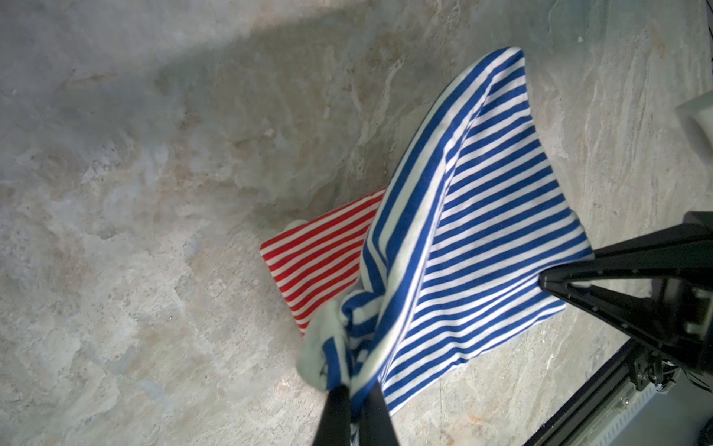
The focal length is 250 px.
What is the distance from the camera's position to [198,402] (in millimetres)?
218

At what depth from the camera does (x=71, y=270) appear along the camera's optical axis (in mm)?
182

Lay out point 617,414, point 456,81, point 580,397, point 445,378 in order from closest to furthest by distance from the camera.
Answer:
point 456,81 → point 445,378 → point 580,397 → point 617,414

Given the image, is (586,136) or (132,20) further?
(586,136)

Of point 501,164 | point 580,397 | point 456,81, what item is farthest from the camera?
point 580,397

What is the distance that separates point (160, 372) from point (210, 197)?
0.141 meters

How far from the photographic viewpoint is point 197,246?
0.207 metres

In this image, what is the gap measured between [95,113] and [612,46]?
58.5cm

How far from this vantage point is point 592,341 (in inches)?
15.45

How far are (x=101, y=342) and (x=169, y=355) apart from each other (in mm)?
47

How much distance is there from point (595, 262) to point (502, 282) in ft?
0.177

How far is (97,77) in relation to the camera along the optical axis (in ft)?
0.579

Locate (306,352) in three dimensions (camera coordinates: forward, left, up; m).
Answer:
(0.098, 0.018, -0.045)

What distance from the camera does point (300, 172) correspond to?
22.7 cm

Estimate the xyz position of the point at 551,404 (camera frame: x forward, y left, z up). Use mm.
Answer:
(375, -300, -246)

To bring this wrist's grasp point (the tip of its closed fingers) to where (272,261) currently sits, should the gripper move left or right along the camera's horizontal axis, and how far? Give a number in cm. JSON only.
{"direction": "left", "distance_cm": 6.5}

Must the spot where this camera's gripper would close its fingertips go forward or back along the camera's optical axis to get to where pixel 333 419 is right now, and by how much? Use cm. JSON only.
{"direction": "back", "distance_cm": 2.9}

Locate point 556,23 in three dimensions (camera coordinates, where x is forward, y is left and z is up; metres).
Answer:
(0.306, -0.251, 0.235)

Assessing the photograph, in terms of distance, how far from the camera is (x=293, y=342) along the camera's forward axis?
9.45 inches

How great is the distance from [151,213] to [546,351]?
1.638 ft

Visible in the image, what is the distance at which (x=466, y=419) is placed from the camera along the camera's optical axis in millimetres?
322

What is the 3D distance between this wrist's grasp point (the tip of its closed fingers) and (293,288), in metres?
0.128

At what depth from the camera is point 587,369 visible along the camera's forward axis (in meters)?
0.395

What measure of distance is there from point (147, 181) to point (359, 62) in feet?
0.666

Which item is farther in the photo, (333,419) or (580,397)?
(580,397)

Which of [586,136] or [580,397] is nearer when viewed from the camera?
[586,136]

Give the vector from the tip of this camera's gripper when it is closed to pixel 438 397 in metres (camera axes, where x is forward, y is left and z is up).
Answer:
(0.210, -0.106, -0.141)
